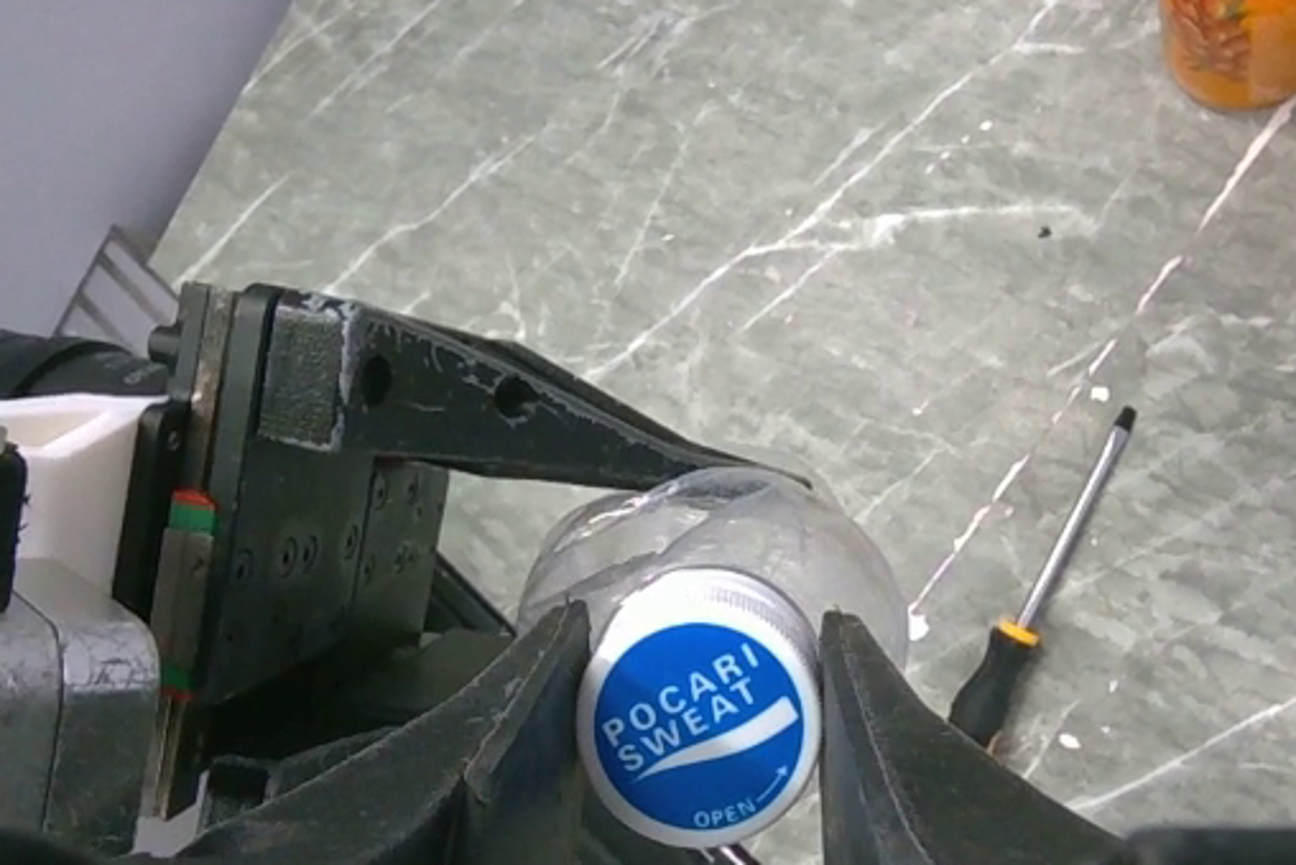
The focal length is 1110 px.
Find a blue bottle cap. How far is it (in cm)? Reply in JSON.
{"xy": [700, 725], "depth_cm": 13.1}
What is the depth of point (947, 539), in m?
0.47
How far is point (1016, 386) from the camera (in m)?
0.47
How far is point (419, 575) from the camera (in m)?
0.22
